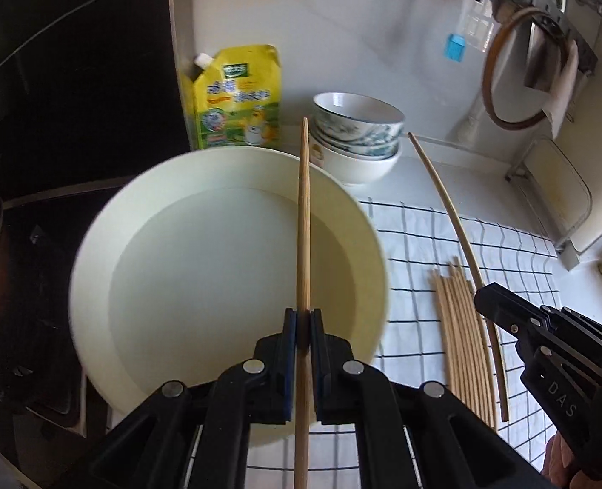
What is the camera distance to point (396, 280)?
296 millimetres

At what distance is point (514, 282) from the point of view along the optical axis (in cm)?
31.3

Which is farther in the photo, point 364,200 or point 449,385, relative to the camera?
point 364,200

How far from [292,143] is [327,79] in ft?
0.398

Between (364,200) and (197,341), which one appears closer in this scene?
(197,341)

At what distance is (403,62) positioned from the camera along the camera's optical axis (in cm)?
30.4

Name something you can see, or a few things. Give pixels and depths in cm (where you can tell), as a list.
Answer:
- white basin (89, 263): 19.6 cm
- wire rack (558, 178)
- yellow pouch (239, 97): 32.9 cm
- wooden chopstick (303, 220)

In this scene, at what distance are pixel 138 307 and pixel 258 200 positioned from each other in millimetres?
183

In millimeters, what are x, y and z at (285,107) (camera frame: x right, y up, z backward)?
(-24, 213, -364)

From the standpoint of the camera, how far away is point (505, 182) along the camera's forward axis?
18.57 inches

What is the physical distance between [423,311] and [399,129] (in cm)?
22.2

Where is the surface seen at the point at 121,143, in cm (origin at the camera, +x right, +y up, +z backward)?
(-25.9, 14.7, -29.0)

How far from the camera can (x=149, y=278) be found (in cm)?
23.8

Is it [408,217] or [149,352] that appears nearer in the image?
[149,352]

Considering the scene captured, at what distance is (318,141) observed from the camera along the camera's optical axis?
0.306 m

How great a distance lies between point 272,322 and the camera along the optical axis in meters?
0.230

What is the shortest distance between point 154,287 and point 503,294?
11.56 inches

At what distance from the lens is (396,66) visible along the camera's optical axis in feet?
1.020
